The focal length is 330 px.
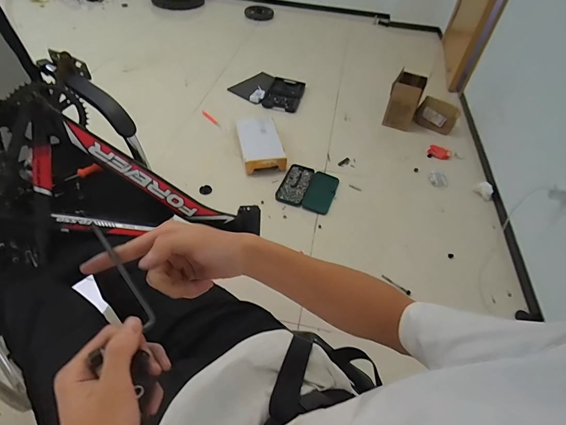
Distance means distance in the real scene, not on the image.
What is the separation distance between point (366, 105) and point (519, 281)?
1120 mm

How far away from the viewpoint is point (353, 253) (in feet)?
4.393

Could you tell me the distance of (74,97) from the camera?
75.2 centimetres

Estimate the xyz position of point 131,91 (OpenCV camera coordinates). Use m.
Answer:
(-0.914, -0.733, 2.012)

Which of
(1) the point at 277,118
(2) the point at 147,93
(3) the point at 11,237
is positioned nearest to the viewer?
(3) the point at 11,237

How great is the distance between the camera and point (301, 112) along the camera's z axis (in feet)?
6.343

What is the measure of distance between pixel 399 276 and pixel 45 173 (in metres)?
1.125

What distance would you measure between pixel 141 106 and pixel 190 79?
0.368m

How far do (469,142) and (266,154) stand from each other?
1.073 meters

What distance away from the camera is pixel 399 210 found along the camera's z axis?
145.6cm

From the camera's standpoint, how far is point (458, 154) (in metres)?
1.725

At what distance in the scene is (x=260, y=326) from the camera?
531mm

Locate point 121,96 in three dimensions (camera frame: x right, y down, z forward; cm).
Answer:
(-96.1, -68.7, 198.1)

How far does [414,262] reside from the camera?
1.288 metres

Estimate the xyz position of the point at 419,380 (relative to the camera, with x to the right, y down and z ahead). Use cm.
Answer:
(12.3, 15.1, 30.0)

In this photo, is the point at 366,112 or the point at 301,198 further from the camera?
the point at 366,112

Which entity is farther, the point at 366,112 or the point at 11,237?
the point at 366,112

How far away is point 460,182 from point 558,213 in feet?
1.551

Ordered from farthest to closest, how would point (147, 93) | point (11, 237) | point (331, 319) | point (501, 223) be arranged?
1. point (147, 93)
2. point (501, 223)
3. point (11, 237)
4. point (331, 319)

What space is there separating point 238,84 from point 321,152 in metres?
0.766

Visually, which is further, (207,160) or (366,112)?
(366,112)

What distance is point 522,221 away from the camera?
4.265 ft

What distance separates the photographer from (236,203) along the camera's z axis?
57.15 inches
